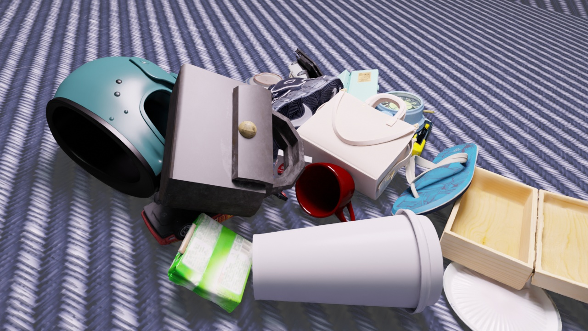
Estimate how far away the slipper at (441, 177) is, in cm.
75.2
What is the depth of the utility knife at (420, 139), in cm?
92.9
